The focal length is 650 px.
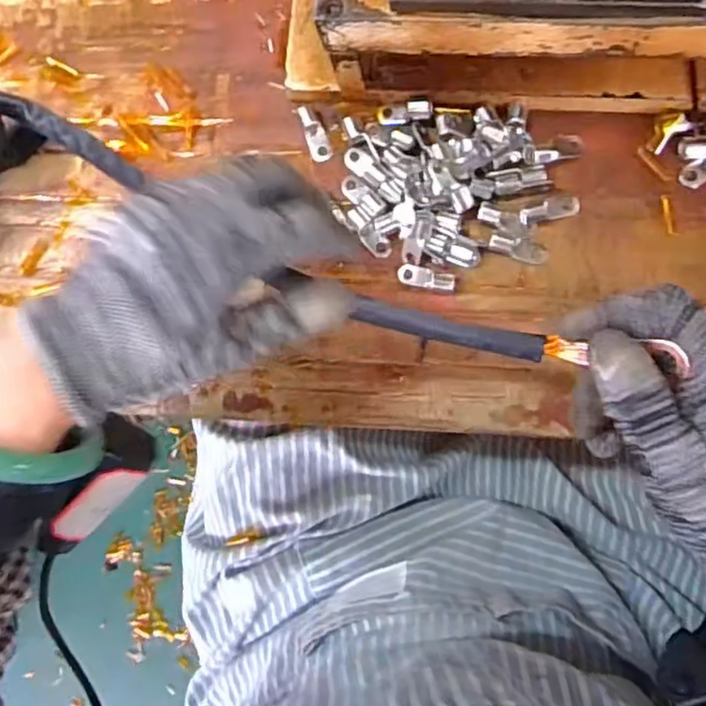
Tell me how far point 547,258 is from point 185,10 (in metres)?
0.27

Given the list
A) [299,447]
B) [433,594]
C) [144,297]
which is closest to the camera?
[144,297]

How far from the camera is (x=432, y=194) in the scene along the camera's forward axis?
354 millimetres

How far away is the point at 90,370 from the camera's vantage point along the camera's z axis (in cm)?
24.4

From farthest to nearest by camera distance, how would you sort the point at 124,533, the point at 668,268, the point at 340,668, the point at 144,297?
1. the point at 124,533
2. the point at 340,668
3. the point at 668,268
4. the point at 144,297

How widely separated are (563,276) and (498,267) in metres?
0.04

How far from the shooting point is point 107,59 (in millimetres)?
401

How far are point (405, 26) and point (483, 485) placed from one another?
14.27 inches

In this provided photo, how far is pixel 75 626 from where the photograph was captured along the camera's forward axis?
1.09 m

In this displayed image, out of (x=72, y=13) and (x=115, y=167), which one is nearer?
(x=115, y=167)

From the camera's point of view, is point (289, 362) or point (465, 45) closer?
point (465, 45)

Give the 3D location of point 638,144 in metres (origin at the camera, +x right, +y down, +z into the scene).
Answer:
(0.152, -0.111, 0.345)

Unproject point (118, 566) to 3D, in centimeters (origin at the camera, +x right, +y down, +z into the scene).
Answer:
(-40.3, 36.6, 111.2)

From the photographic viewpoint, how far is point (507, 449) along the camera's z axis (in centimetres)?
53.4

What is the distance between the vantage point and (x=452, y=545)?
17.63 inches

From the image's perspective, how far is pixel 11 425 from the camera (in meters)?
0.25

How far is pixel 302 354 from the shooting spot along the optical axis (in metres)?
0.37

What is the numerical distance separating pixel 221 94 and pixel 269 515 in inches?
11.22

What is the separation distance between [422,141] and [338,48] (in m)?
0.07

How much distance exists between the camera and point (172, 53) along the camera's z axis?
395mm

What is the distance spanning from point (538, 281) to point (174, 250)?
0.661 feet

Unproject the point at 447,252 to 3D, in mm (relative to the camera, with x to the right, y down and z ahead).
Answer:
(52, -55, 353)

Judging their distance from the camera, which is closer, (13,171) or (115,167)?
(115,167)
